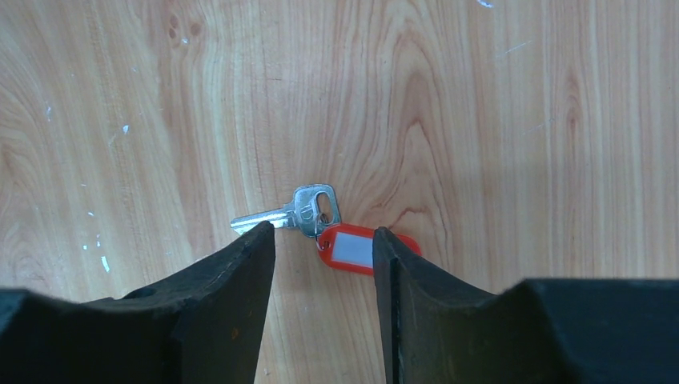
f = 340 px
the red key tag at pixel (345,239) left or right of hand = right
